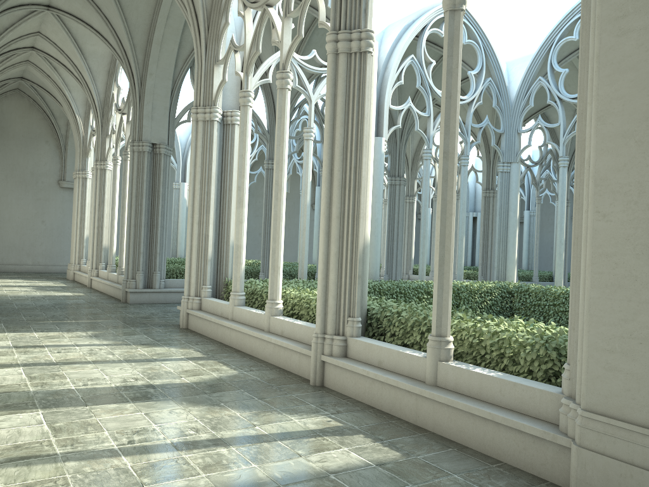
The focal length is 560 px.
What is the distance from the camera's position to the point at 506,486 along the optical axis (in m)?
3.84

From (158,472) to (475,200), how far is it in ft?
103

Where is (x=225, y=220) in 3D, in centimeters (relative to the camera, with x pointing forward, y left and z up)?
(1047, 184, 43)

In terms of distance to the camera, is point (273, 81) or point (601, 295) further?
point (273, 81)

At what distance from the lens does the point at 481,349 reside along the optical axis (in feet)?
17.2

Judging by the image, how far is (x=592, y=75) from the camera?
12.5ft

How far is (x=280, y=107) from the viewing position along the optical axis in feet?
26.3

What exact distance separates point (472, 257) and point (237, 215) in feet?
86.3

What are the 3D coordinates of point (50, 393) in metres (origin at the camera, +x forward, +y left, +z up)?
(5.62, 2.74, -1.50)

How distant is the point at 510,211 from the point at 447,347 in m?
10.6

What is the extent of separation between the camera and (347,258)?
6.40 metres

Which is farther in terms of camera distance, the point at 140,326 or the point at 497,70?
the point at 497,70

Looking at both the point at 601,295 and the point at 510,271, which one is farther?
the point at 510,271

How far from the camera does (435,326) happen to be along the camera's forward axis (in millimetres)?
5181

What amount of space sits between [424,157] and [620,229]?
10.1 m

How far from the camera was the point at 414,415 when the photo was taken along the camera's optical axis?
5140mm

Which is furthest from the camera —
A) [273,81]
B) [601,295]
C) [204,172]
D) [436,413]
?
[273,81]

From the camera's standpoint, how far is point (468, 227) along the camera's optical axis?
32679 mm

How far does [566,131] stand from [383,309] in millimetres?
9289

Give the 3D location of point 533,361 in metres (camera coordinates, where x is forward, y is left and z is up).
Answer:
(4.95, -1.84, -1.04)

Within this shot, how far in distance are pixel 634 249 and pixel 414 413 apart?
2.51 meters

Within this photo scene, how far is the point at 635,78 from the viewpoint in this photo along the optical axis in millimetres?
3487

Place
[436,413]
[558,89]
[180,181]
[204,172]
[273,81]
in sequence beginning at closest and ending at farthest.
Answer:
[436,413]
[204,172]
[558,89]
[273,81]
[180,181]
